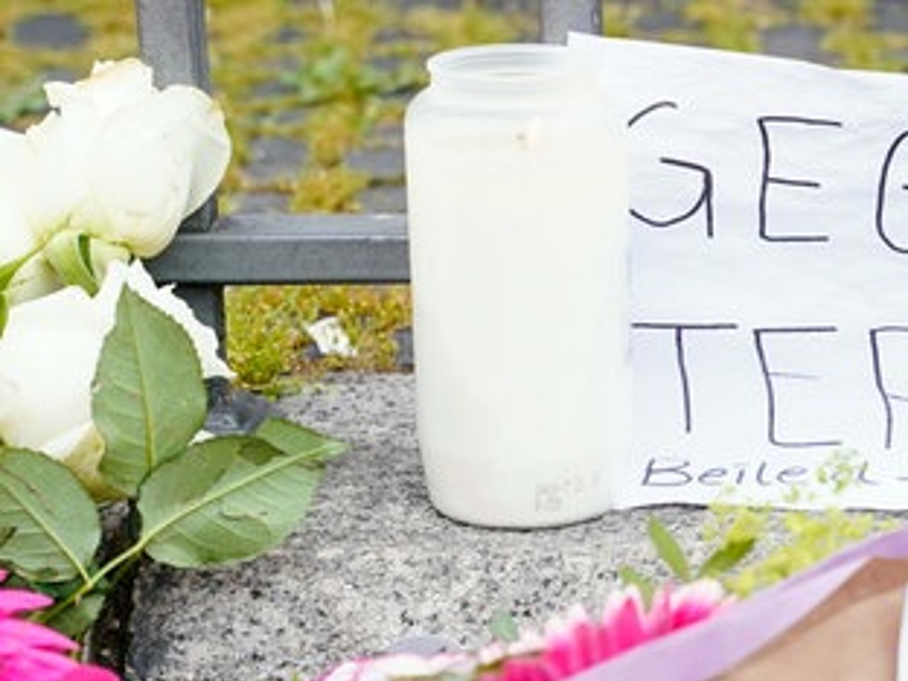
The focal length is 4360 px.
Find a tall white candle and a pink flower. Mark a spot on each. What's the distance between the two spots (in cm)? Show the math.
Tall white candle: at (516, 283), depth ≈ 148.9 cm
Pink flower: at (586, 641), depth ≈ 122.0 cm
Gap across the image ≈ 12.9 cm
Depth gap = 148.9 − 122.0 = 26.9 cm
Total distance = √(gap across the image² + depth gap²) = √(12.9² + 26.9²) = 29.8 cm
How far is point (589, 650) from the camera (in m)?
1.219
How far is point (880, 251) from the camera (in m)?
1.600
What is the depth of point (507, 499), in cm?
152.6
